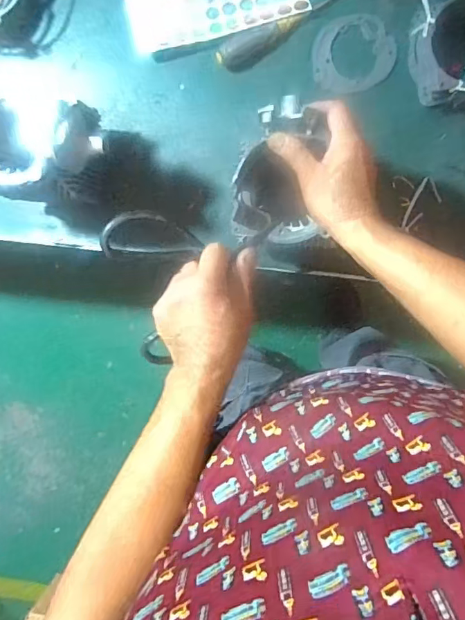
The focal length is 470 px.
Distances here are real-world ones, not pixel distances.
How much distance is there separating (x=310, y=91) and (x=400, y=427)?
538mm

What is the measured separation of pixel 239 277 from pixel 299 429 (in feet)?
0.59

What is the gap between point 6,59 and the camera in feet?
2.29

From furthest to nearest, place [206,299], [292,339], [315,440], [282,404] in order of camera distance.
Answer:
[292,339] → [206,299] → [282,404] → [315,440]

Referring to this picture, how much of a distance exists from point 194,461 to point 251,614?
0.21m

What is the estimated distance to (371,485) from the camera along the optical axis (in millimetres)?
260

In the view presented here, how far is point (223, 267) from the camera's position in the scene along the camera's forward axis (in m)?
0.46

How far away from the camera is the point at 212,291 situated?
0.45m

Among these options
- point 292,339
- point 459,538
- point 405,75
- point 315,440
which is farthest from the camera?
point 292,339

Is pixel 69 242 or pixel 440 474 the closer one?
pixel 440 474

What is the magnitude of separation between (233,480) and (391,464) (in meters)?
0.13

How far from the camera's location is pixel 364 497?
0.820 feet

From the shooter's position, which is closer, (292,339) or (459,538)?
(459,538)

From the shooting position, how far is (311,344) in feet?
4.53

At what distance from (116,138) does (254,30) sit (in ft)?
0.80

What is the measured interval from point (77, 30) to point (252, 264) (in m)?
0.48

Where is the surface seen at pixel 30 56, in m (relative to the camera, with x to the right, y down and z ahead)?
(-0.286, -0.365, 0.698)

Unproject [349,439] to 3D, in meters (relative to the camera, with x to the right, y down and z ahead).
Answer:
(0.079, 0.087, 0.316)

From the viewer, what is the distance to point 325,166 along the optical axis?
44.4 centimetres

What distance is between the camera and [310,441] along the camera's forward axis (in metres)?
0.34

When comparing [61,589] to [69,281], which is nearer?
[61,589]

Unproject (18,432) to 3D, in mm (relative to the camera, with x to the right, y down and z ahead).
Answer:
(-649, 373, 1553)

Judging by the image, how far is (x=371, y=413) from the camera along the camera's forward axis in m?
0.32
